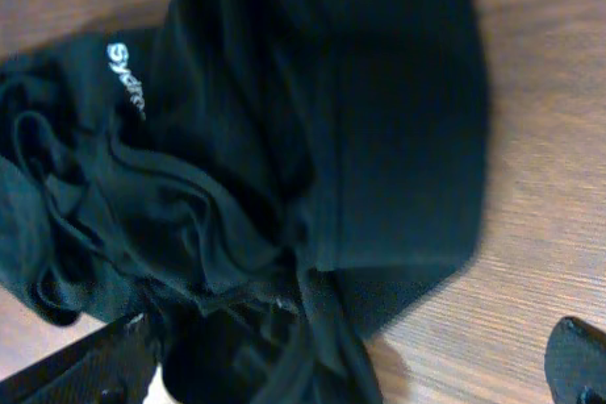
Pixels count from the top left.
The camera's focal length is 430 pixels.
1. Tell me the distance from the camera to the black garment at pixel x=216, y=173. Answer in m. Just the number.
0.190
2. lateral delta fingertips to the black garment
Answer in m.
left: 0.061
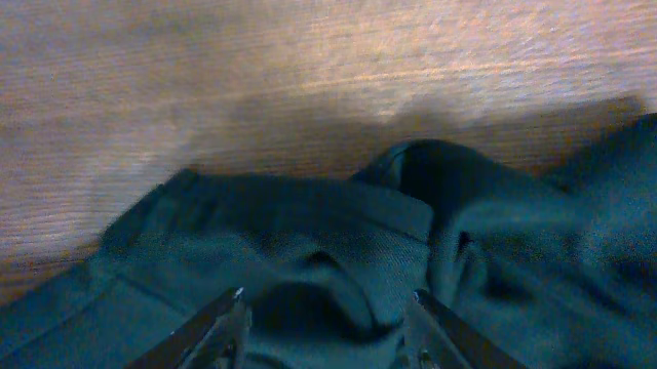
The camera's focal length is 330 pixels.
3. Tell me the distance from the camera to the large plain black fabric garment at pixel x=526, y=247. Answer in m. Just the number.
0.144
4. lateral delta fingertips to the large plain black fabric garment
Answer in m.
right: 0.087
